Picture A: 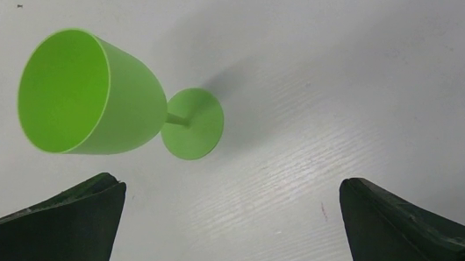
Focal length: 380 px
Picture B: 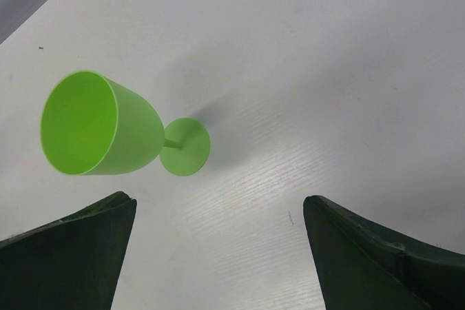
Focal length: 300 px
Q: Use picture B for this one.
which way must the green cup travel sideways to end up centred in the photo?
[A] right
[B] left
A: A
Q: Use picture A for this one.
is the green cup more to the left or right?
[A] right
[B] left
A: B
